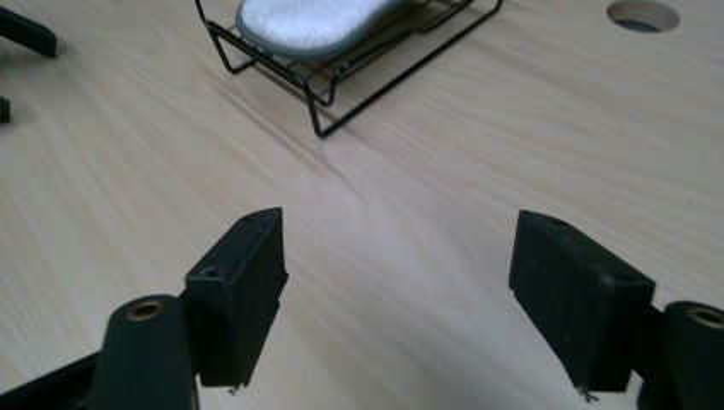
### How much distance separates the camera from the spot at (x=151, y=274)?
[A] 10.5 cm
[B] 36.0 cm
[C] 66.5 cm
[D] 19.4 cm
[D]

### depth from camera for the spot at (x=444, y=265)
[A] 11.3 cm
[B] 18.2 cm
[B]

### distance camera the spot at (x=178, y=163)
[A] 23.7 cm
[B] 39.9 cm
[A]

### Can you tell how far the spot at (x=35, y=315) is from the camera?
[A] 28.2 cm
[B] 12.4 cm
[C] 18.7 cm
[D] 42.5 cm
[C]

